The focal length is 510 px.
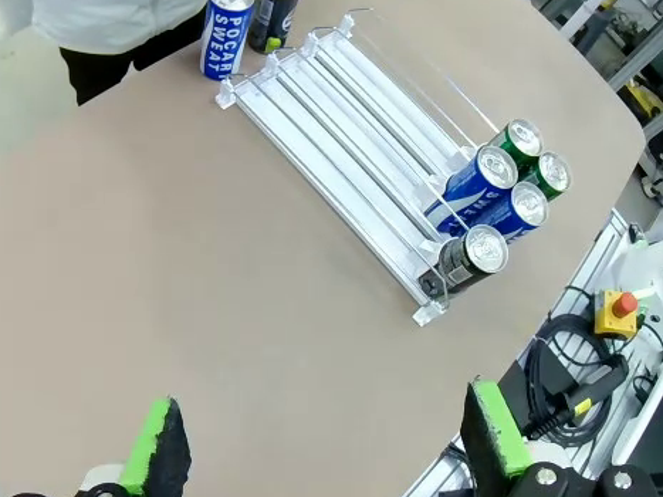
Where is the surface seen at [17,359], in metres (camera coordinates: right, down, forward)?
(-0.321, 0.115, 0.452)

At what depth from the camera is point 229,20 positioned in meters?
0.541

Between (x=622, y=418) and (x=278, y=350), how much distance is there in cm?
71.5

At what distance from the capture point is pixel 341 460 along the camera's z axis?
0.522 metres

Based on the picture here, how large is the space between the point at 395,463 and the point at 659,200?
8.016ft

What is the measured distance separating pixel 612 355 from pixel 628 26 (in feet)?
9.007

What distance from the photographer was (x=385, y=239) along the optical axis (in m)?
0.620

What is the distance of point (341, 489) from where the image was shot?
1.678ft

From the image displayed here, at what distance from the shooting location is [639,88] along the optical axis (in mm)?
2220

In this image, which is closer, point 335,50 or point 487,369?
point 487,369

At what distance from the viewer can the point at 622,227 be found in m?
0.999

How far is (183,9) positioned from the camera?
32.00 inches

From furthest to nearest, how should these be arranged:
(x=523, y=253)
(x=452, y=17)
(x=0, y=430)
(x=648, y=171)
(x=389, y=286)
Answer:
1. (x=648, y=171)
2. (x=452, y=17)
3. (x=523, y=253)
4. (x=389, y=286)
5. (x=0, y=430)

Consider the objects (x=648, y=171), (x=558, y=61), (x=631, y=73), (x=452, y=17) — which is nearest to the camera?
(x=452, y=17)

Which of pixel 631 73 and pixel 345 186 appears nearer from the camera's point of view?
pixel 345 186

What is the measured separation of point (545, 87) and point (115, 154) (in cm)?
72.4

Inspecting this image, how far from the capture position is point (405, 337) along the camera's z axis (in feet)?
1.948

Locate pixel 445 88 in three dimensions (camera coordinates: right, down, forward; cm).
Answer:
(17.8, -24.5, 75.7)

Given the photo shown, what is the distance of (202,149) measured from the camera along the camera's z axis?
0.594 meters

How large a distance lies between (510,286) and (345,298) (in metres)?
0.240

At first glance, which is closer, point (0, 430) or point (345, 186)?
point (0, 430)

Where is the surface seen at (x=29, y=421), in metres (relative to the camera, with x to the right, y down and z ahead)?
(-0.302, 0.175, 0.436)

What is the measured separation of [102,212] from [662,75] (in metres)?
2.926
